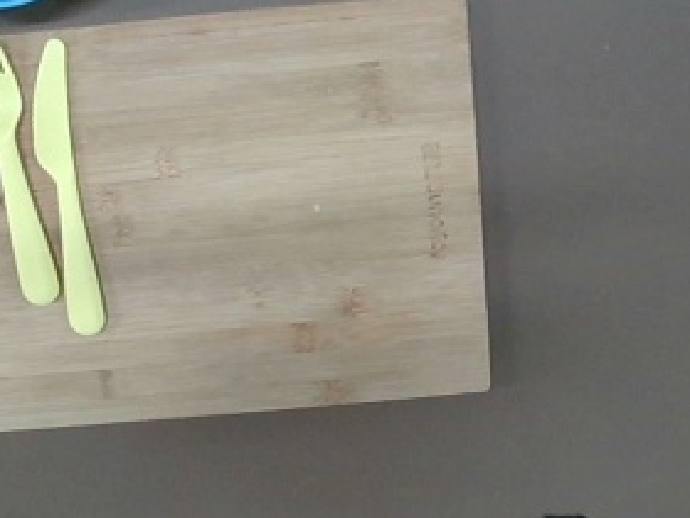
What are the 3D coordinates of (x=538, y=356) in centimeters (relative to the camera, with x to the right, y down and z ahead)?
(11.9, 5.9, 59.8)

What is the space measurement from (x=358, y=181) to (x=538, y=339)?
0.150 meters

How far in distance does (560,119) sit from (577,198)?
49mm

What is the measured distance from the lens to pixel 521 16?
1.790 feet

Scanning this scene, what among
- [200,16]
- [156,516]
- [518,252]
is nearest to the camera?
[200,16]

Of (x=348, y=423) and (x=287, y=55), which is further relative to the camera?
(x=348, y=423)

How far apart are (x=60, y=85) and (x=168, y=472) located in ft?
0.821

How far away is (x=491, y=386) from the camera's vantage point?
0.602 meters

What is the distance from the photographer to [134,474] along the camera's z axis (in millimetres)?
612

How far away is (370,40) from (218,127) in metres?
0.101

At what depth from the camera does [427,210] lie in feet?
1.841

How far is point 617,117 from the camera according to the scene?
0.562 m

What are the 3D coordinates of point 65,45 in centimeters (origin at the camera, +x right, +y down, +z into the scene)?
(-15.9, -12.1, 53.2)

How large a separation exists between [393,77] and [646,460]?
291 millimetres

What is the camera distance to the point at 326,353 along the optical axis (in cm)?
58.2

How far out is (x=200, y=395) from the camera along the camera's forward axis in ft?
1.928

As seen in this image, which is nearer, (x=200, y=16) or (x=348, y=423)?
(x=200, y=16)

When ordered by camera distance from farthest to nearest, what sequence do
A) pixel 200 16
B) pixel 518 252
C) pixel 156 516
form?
pixel 156 516 > pixel 518 252 > pixel 200 16

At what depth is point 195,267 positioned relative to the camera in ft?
1.860

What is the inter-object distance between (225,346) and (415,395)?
0.389ft

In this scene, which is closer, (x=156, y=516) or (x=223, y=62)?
(x=223, y=62)

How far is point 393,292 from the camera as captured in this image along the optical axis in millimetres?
573

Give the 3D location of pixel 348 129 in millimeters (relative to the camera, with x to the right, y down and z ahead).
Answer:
(2, -75, 548)
